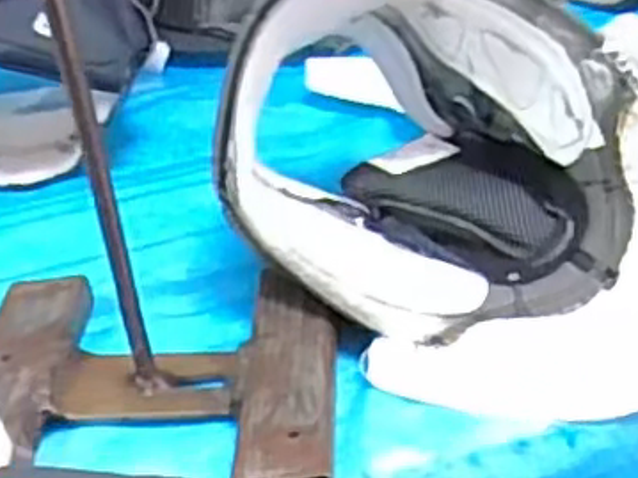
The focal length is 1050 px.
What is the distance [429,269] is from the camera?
53.2cm

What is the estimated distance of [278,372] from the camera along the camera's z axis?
0.473 m

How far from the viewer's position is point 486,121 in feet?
1.924

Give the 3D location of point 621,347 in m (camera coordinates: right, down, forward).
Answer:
(0.140, 0.050, 0.475)

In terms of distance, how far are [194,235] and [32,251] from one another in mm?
96

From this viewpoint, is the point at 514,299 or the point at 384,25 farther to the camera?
the point at 384,25

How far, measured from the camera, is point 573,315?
0.499 m

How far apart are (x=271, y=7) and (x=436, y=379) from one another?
0.200 meters

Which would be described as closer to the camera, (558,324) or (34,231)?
(558,324)

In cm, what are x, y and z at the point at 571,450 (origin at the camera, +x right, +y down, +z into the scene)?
(11.2, 9.4, 45.7)

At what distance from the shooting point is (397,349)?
1.601 ft

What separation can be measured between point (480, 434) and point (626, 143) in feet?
0.541

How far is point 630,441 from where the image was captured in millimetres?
464

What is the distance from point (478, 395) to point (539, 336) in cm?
4.1

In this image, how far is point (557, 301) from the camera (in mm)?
507

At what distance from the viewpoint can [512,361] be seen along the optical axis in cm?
47.9

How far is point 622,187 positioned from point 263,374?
20.1 cm

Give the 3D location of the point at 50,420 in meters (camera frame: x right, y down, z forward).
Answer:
(-0.118, 0.081, 0.481)

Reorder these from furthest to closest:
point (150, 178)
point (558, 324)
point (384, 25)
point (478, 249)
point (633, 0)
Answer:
point (633, 0) > point (150, 178) > point (384, 25) > point (478, 249) > point (558, 324)

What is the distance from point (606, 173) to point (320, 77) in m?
0.304

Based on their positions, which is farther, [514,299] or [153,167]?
[153,167]

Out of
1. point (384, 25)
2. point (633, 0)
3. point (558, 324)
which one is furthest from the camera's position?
point (633, 0)

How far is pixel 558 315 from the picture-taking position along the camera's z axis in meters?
0.500
